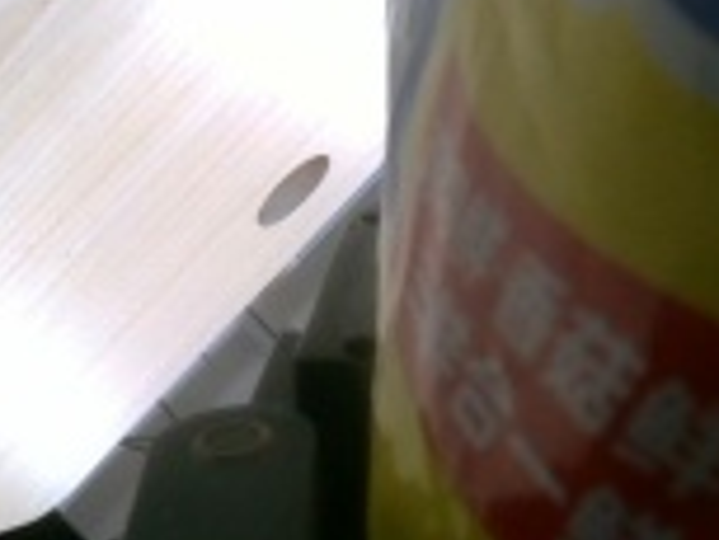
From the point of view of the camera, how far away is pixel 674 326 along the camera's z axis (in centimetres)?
5.4

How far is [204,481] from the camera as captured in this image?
0.271 feet

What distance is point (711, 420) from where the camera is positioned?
5.5 centimetres

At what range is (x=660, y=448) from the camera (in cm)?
5.7
